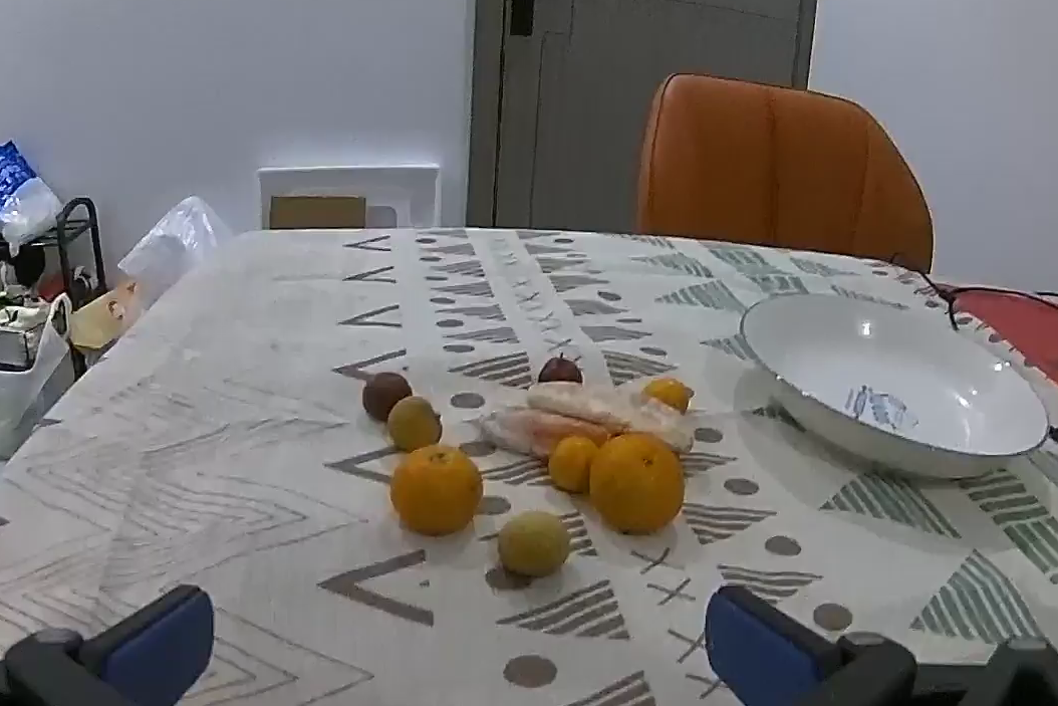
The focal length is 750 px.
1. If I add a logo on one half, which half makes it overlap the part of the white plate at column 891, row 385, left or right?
right
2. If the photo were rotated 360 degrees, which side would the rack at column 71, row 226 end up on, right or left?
left
